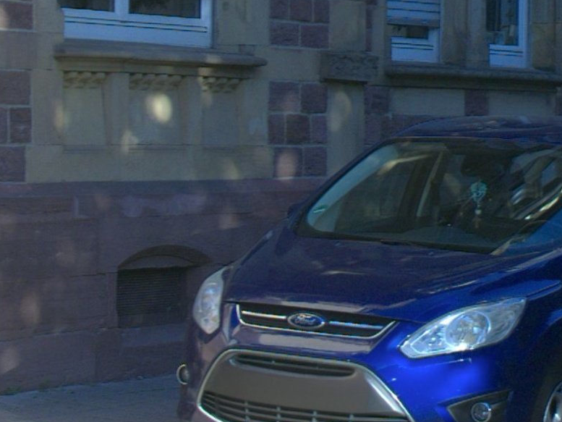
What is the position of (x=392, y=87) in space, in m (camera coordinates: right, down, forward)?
(0.71, -0.79, 15.86)

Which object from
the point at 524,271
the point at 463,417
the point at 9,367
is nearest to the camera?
the point at 463,417

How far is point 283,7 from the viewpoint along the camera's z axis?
14919mm

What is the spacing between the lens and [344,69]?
15456mm

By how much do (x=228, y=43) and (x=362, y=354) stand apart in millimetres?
4839

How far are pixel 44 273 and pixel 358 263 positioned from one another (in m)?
2.55

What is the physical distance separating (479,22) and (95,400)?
5.31m

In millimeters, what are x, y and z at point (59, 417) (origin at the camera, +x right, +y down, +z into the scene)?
(-1132, 1046, 12747)

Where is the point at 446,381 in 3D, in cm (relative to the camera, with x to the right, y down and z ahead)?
(68, 70, 1020)

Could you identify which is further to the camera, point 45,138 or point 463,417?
point 45,138

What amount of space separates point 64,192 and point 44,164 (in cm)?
25

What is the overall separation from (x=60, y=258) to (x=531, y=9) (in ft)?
21.7

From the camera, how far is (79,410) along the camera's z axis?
13050mm

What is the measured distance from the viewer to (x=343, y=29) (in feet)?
50.7

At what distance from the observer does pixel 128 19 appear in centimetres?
1406

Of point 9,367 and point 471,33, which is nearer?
point 9,367

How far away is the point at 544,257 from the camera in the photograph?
37.3ft

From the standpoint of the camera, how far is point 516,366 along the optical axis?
33.9 feet

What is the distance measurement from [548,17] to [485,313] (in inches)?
330

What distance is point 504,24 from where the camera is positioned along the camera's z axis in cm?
1762

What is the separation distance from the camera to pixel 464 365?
10.3 metres

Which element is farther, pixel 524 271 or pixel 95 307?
pixel 95 307

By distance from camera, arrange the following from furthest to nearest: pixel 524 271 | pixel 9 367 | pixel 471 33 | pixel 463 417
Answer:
1. pixel 471 33
2. pixel 9 367
3. pixel 524 271
4. pixel 463 417
